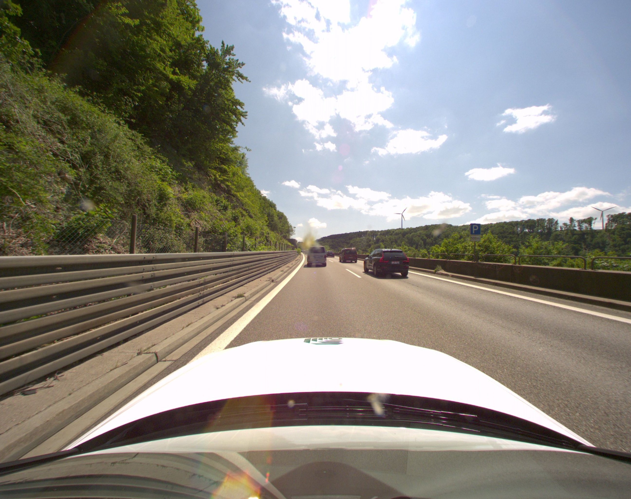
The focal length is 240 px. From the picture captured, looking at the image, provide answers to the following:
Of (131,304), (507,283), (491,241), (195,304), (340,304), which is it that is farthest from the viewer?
(491,241)

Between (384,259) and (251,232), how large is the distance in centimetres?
1270

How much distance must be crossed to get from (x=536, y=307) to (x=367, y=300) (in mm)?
4282

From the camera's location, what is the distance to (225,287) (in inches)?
304

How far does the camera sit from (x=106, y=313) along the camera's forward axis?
3391 mm

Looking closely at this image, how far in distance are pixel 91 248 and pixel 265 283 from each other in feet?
18.9

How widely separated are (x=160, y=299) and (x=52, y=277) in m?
1.94

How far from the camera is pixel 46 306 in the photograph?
8.38ft

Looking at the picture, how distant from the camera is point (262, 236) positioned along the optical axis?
27.1 metres

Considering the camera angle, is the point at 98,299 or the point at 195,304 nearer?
the point at 98,299

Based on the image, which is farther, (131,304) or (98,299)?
(131,304)

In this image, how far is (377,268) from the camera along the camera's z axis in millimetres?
13491

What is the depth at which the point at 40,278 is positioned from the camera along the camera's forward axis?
2513 mm

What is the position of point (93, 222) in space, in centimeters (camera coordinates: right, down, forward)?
(-586, -65, 610)

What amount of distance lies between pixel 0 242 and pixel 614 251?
87.8ft

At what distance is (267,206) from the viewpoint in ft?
256

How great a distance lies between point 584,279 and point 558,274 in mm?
750

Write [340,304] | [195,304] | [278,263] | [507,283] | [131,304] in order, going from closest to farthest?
[131,304]
[195,304]
[340,304]
[507,283]
[278,263]

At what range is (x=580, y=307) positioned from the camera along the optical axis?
5907mm

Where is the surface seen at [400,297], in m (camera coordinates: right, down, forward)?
(2.57, 1.55, 7.55)

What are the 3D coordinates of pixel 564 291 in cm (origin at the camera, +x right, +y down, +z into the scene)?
(770, 134, 744)

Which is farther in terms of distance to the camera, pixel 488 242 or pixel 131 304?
pixel 488 242

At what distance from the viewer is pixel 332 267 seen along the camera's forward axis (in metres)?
21.1
